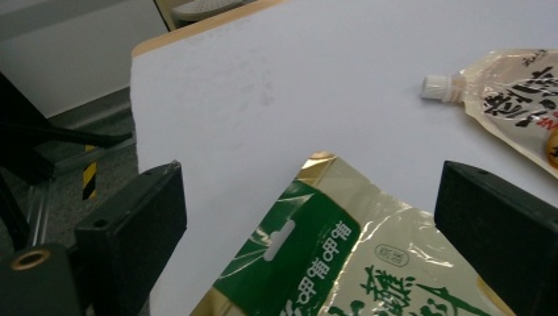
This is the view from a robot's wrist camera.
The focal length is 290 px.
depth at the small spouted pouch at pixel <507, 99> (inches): 8
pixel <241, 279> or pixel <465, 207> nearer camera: pixel <465, 207>
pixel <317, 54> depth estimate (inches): 11
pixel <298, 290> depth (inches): 6
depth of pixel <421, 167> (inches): 7
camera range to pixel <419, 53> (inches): 10
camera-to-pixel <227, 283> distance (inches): 5
